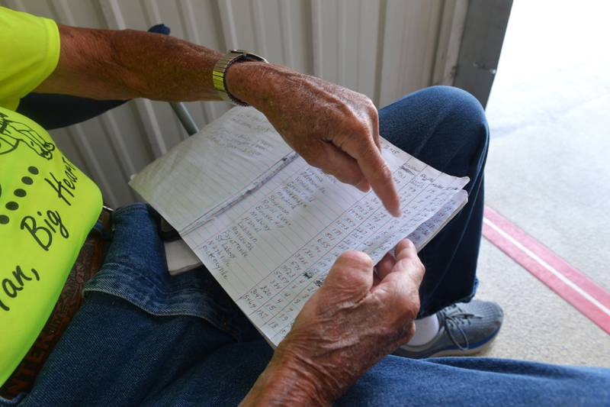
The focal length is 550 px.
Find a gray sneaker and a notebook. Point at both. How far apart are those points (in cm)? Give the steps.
Gray sneaker: at (460, 331), depth ≈ 78.3 cm
Notebook: at (283, 212), depth ≈ 55.4 cm
Gap in the image plane ≈ 30.0 cm
Depth gap = 78.3 − 55.4 = 22.9 cm
Total distance = √(gap in the image plane² + depth gap²) = √(30.0² + 22.9²) = 37.7 cm
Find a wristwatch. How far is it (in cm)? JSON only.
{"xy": [223, 70], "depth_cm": 58.0}
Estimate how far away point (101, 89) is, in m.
0.643
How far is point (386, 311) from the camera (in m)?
0.427
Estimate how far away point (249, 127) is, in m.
0.656
